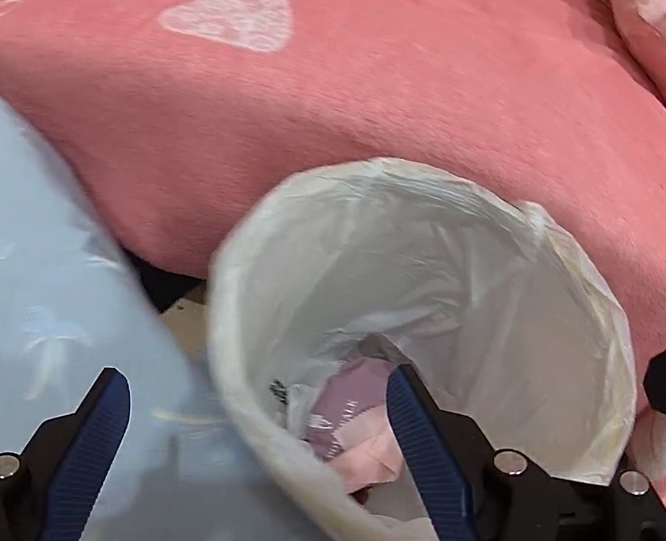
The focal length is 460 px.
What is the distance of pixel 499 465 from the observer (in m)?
0.079

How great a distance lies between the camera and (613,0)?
499 mm

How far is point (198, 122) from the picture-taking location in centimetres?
31.7

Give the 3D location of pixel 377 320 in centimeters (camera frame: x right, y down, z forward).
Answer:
(4.2, 4.6, 42.5)

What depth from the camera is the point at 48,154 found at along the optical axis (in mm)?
310

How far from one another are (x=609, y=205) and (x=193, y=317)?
0.404 meters

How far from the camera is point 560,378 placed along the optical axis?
11.72 inches

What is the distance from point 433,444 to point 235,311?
141 millimetres

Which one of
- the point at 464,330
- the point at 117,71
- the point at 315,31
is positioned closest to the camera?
the point at 117,71

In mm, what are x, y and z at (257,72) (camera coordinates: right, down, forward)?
(-50, -139, 300)

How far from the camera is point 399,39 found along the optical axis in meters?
0.371

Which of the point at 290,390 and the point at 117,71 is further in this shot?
the point at 290,390

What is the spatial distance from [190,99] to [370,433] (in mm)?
300

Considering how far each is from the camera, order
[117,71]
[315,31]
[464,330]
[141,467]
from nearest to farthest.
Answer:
[141,467], [117,71], [315,31], [464,330]

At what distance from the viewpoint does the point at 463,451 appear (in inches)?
3.38

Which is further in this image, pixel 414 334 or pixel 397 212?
pixel 414 334

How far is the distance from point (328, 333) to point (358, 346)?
0.148ft

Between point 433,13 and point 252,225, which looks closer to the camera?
point 252,225

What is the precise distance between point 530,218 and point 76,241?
295 mm

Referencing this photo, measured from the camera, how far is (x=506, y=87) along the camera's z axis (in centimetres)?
36.2

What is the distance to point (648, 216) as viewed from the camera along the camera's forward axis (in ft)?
1.028

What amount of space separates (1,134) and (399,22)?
0.367 meters

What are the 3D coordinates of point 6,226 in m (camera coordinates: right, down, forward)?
(-0.200, -0.026, 0.231)
